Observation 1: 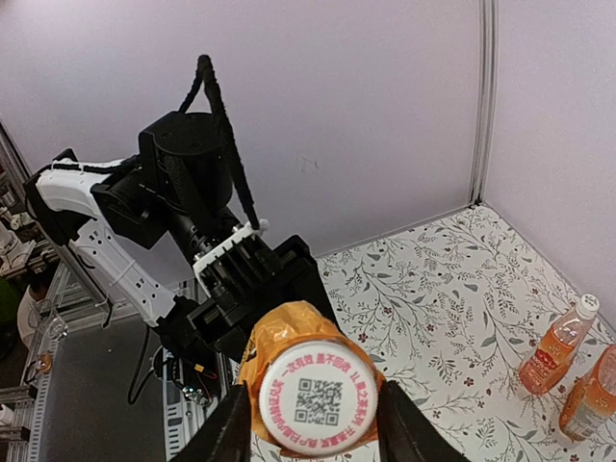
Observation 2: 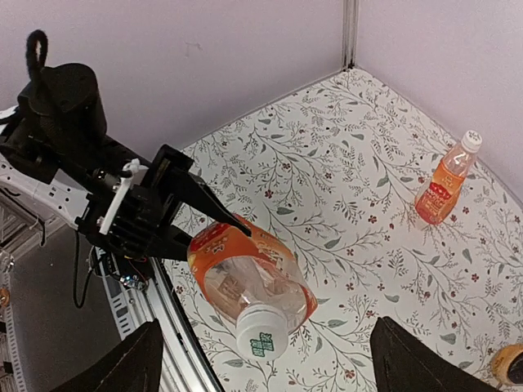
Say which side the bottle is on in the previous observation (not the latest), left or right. right
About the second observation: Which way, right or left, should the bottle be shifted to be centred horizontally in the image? left
